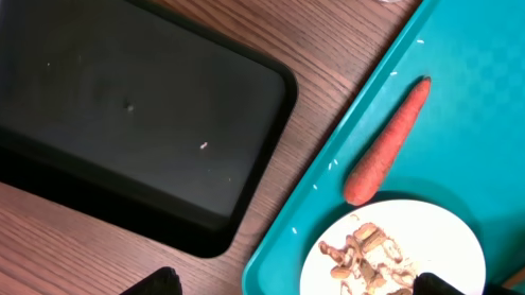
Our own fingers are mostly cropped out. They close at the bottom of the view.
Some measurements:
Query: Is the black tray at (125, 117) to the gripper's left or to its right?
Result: left
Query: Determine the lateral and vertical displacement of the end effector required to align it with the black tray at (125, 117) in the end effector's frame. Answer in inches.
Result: 6.2 to the left; 1.0 down
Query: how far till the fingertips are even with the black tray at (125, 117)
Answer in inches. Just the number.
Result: 9.0
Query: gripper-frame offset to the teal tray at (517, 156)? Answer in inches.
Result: 8.4 to the right; 2.6 down; 9.1 forward
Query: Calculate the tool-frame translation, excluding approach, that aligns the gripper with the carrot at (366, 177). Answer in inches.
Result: 2.4 to the right; 2.9 down
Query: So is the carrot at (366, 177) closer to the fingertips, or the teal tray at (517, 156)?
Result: carrot
